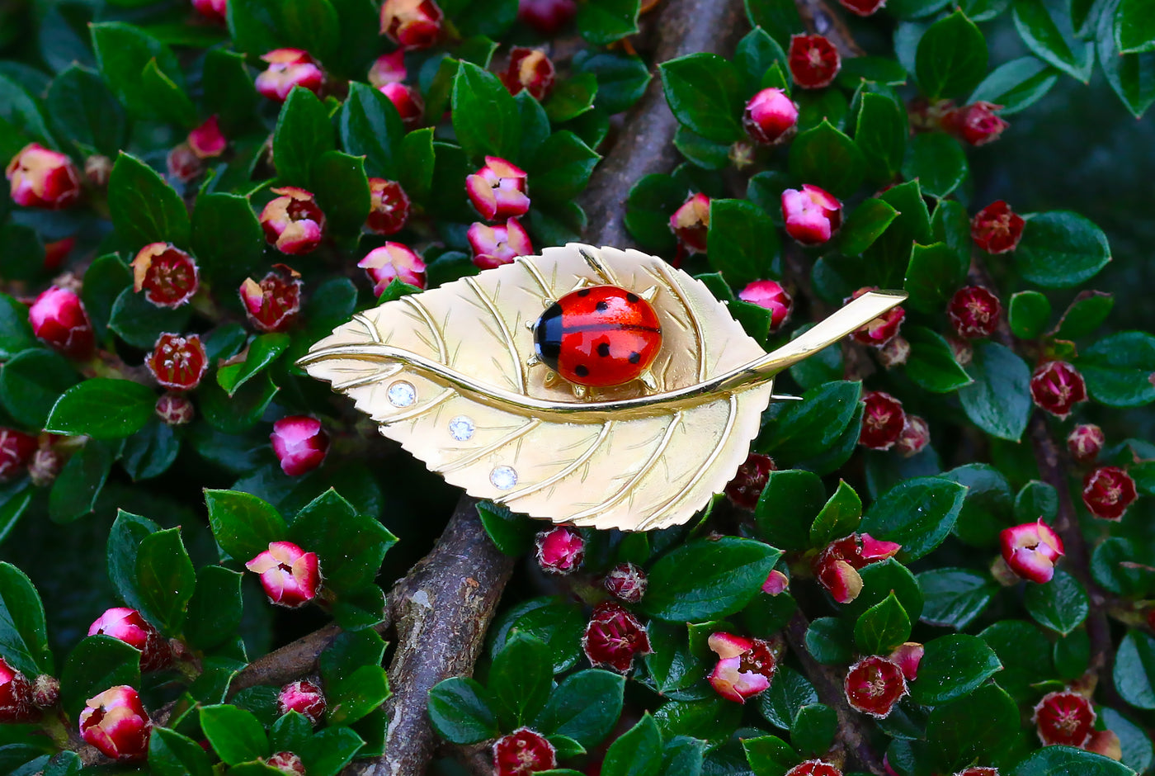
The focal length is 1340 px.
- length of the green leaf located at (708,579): 0.012m
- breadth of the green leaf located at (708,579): 0.007m
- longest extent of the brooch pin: 0.051m
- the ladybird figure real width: 0.008m
